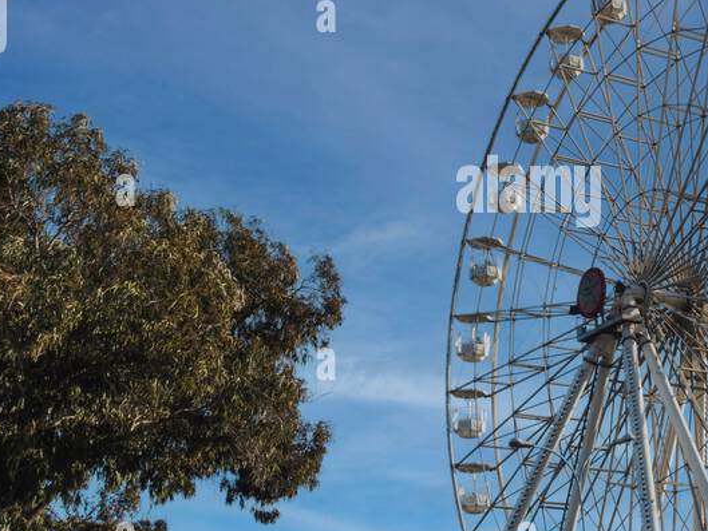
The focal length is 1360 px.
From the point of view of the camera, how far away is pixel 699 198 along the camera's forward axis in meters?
27.2

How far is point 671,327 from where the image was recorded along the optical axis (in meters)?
27.1

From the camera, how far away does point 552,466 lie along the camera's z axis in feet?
93.1

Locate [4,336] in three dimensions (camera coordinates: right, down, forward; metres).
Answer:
(-6.13, 1.25, 25.11)

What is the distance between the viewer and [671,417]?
25.0m

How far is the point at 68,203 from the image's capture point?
28070 millimetres

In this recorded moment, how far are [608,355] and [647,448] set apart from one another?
3.61 m

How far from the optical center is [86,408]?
25.7 m

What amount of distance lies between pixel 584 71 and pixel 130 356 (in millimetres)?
13186

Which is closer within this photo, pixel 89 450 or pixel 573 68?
pixel 89 450

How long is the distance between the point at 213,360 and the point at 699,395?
9.53m

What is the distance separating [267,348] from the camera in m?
30.2

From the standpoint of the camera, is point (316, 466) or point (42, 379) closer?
point (42, 379)

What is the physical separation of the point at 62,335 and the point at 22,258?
77.2 inches

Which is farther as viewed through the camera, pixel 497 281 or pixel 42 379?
pixel 497 281

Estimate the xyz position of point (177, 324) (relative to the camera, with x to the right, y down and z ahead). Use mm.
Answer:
(-3250, 1096, 26001)

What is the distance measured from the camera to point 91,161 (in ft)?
92.1

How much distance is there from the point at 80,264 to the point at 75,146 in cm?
306

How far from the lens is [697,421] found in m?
26.3

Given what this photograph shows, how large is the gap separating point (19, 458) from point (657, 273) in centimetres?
1285

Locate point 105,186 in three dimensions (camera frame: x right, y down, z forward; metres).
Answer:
(-4.89, -1.58, 27.88)
